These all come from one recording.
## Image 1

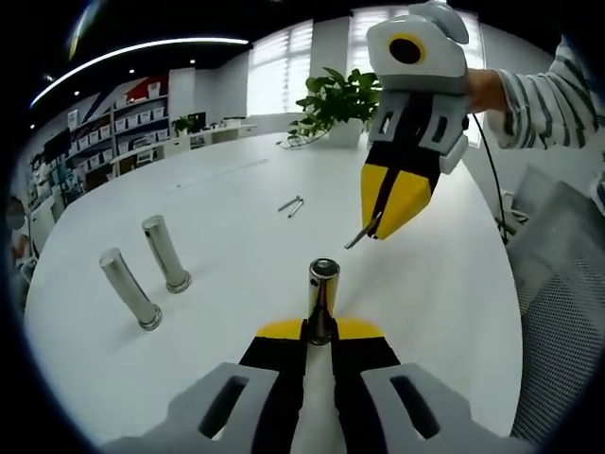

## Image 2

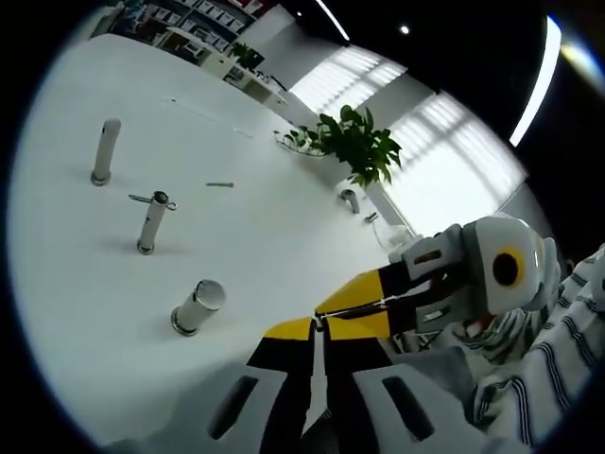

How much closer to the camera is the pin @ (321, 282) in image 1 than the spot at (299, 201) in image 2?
0.394 m
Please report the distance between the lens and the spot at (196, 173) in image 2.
around 0.241 m
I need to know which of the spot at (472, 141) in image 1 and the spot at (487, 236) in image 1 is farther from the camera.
the spot at (472, 141) in image 1
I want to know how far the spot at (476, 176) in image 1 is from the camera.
around 1.679 m
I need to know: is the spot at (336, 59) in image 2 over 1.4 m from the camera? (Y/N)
Y
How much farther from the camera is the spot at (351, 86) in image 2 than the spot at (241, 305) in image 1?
2.644 m
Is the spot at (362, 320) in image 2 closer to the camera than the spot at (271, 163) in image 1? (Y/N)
Y
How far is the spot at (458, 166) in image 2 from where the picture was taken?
around 1.940 m
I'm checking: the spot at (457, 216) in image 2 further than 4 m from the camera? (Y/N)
N
